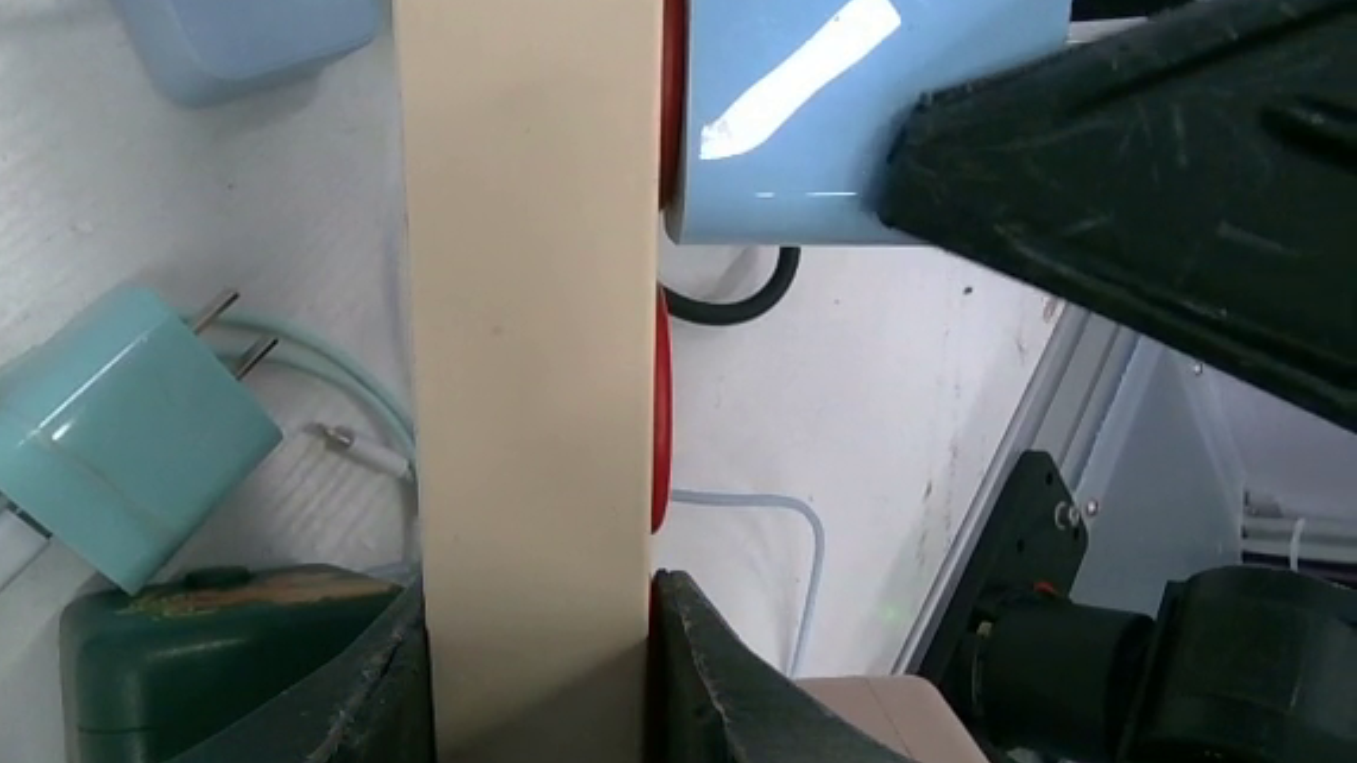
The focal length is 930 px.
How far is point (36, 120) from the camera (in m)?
0.18
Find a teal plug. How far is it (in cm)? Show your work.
Pixel: (117, 431)
Edges: (31, 520), (200, 340)
Size in pixels = sqrt((200 - 31)^2 + (520 - 340)^2) = 247 px
Actual size: about 4.2 cm
Depth = focal length * actual size / size in pixels = 930 * 4.2 / 247 = 15.8 cm
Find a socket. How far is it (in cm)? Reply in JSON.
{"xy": [234, 10], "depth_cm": 17.8}
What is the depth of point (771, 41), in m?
0.10
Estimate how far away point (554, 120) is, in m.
0.10
